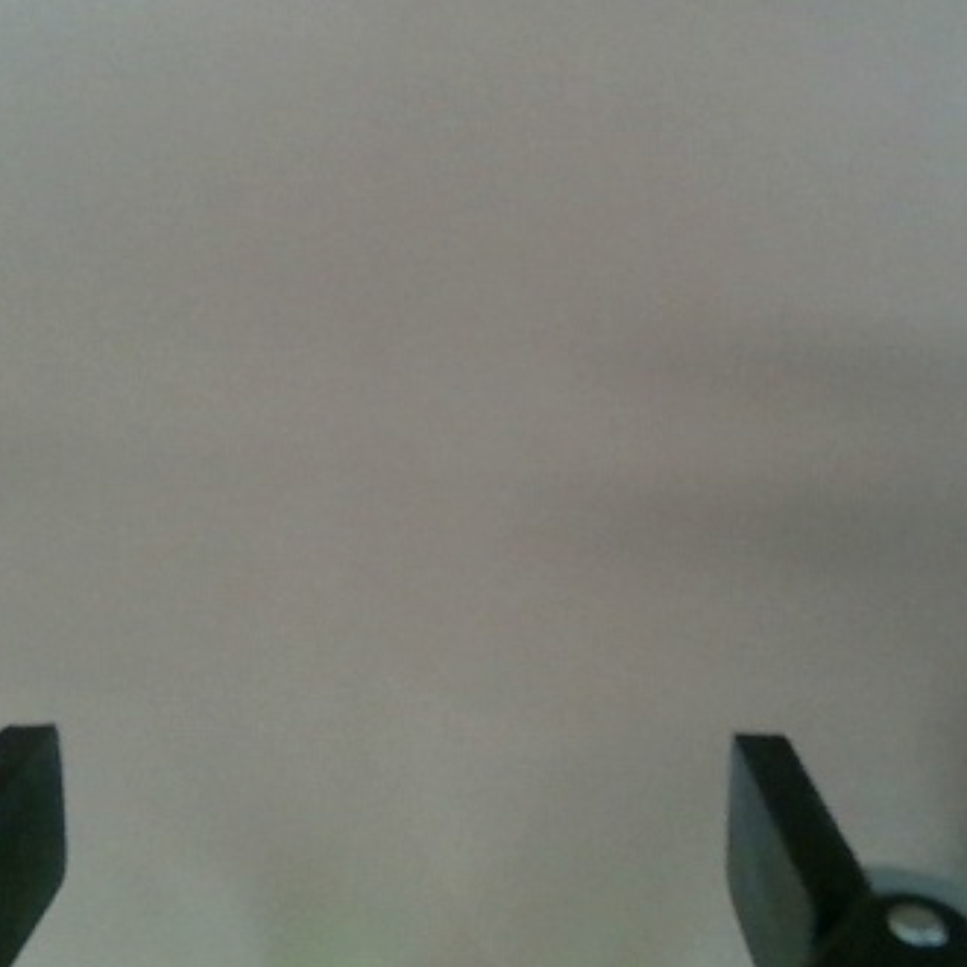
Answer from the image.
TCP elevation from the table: 43.6 cm.
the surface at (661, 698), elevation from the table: 0.0 cm.
